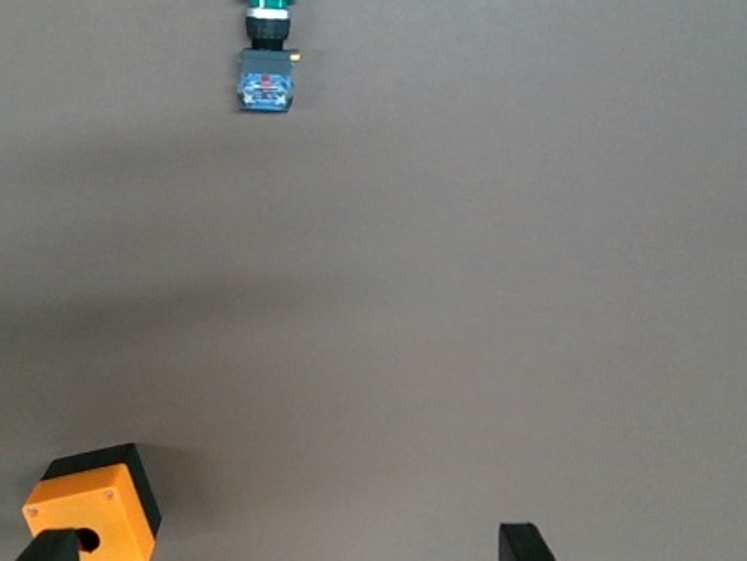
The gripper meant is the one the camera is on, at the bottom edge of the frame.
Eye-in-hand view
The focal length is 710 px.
**If you want to line up with the orange box seen at x=94, y=492, is it a left or a right move?**
left

**If the gripper moves 200 mm in the direction it points, is it still short of the orange box seen at x=94, y=492, or not?**
Yes.

